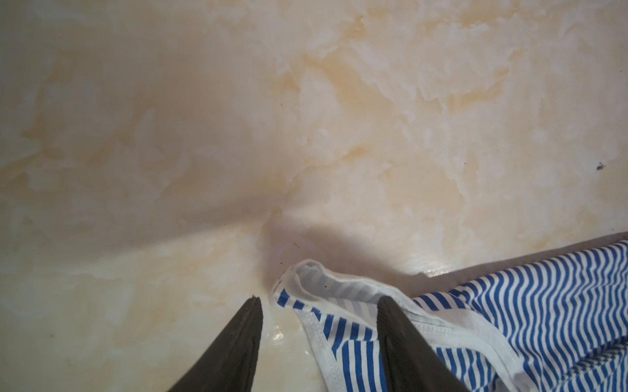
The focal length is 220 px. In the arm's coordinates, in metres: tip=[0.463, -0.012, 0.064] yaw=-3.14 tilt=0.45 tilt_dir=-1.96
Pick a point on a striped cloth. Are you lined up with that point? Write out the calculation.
Striped cloth: pixel (554, 304)
Where the gripper would land: (302, 268)
Offset right in the picture ≈ 0.218 m
Offset up in the picture ≈ -0.047 m
Picture right, in the arm's axes = (cos(yaw), sin(yaw)) = (cos(-3.14), sin(-3.14)) = (-1.000, -0.002)
Picture up, in the arm's axes = (-sin(yaw), cos(yaw)) = (0.002, -1.000)
Move = offset right × picture right + offset up × picture up = 0.218 × (-1.000, -0.002) + (-0.047) × (0.002, -1.000) = (-0.218, 0.047) m
New position = tip + move = (0.463, -0.012) + (-0.218, 0.047) = (0.245, 0.035) m
Length of the move = √((-0.218)² + 0.047²) = 0.223 m
Lined up (within 0.02 m)? 0.223 ≥ 0.02, so no
